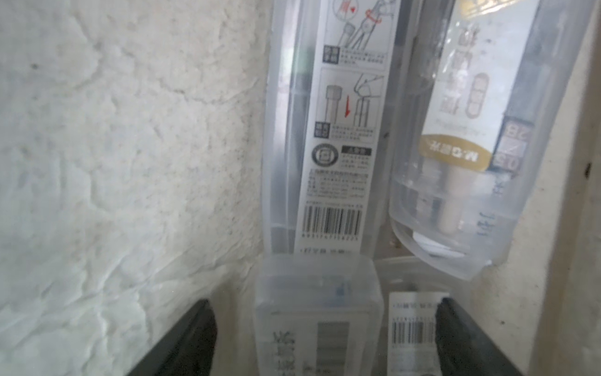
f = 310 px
<question>Give me the depth of the spot at pixel (457, 120).</question>
<answer>~87 mm.</answer>
<question>What's the distance from my viewpoint to the spot at pixel (442, 318)?</question>
<answer>~93 mm.</answer>
<question>What's the camera's distance to the spot at pixel (40, 349)?</question>
<answer>~94 mm.</answer>
<question>Does the spot at pixel (551, 232) fall at a range of less than 49 mm from the camera? Return a boolean.</question>
<answer>False</answer>
<question>Does the spot at pixel (36, 292) lie beyond 200 mm of the camera? Return a boolean.</question>
<answer>False</answer>
